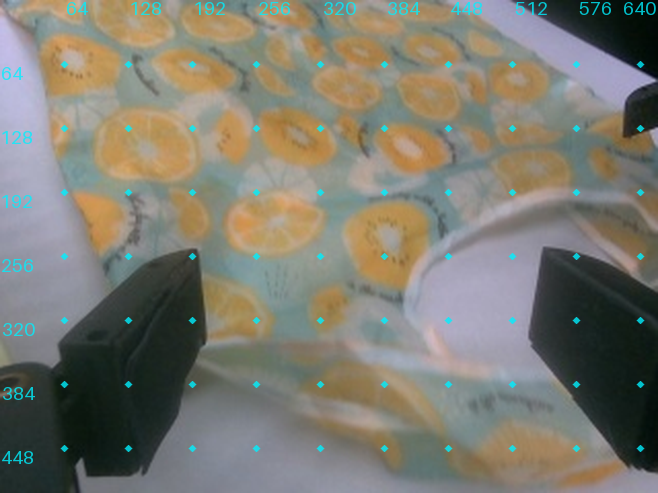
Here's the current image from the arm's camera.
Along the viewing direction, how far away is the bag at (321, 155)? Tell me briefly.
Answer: Depth: 25.8 centimeters.
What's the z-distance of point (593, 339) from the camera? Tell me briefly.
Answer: 7.9 centimeters, roughly.
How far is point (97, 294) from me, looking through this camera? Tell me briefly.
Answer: About 18.7 centimeters from the camera.
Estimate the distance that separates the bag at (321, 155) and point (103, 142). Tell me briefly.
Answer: Roughly 11.5 centimeters.
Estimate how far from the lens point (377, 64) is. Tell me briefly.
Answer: Looks like 33.0 centimeters.
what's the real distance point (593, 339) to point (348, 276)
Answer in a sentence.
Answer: It comes to 13.3 centimeters.
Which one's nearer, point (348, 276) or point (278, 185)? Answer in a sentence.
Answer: Point (348, 276) is nearer the lens.
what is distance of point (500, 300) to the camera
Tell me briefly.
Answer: Roughly 22.7 centimeters from the viewpoint.
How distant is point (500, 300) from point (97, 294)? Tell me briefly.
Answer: roughly 19.0 centimeters
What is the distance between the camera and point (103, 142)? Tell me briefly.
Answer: Roughly 22.0 centimeters from the viewpoint.
